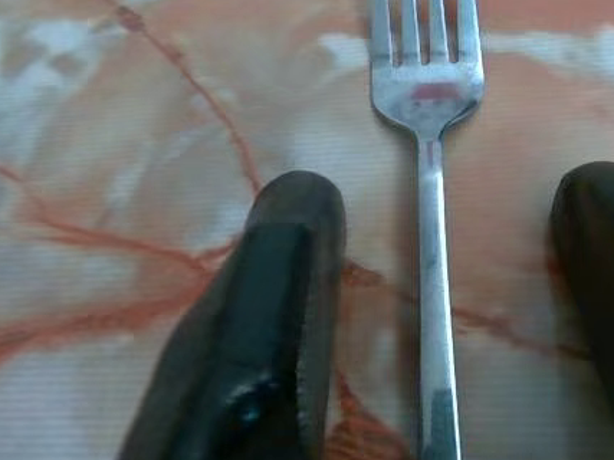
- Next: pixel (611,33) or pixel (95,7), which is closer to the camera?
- pixel (611,33)
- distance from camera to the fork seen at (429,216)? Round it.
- 10 cm
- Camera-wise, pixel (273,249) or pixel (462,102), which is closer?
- pixel (273,249)
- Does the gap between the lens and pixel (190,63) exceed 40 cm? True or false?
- false
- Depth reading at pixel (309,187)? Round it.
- 10 cm
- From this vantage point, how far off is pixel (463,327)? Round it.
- 10 cm
